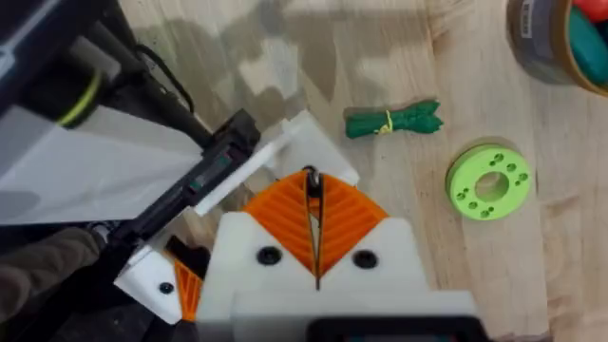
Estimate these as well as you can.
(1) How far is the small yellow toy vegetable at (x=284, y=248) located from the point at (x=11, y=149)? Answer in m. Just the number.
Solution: not in view
(2) Estimate the camera's range to the tan bucket. Answer in m. Just the number.
Solution: 0.267
(3) Give me the range from the camera to the point at (x=248, y=196). Answer in m. Just the number.
Solution: 0.417
(4) How much distance separates the camera from the point at (x=408, y=117)? Answer in m. Just the number.
Solution: 0.358
